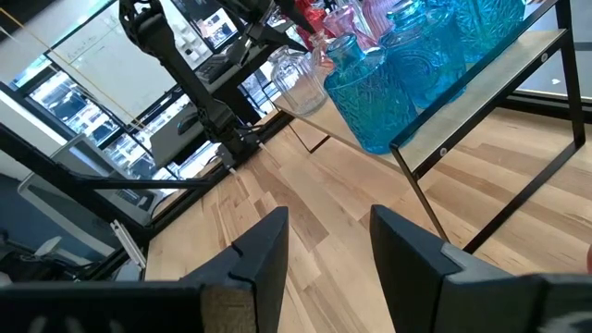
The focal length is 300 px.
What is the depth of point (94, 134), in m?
3.052
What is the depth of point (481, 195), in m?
0.368
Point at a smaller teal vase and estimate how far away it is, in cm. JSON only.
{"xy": [368, 95], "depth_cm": 25.7}
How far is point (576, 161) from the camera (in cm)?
33.1
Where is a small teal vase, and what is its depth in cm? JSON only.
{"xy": [422, 45], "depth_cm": 24.7}
